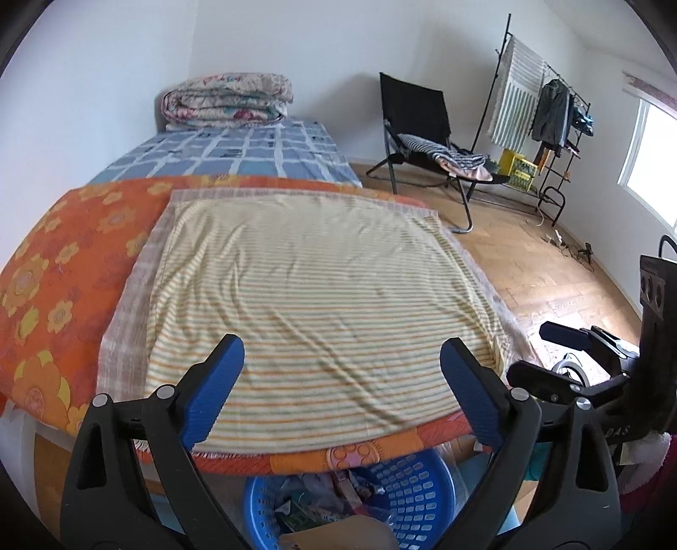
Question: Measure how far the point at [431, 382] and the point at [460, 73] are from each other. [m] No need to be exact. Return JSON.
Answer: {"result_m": 2.2}

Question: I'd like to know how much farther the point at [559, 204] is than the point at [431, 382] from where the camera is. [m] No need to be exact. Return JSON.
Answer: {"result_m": 1.8}

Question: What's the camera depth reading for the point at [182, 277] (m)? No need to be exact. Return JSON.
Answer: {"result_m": 0.3}

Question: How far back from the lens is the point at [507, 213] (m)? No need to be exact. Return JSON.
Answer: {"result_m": 1.9}

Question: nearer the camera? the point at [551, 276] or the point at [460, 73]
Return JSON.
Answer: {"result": "point at [551, 276]"}

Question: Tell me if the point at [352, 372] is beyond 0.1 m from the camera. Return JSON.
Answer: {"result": true}

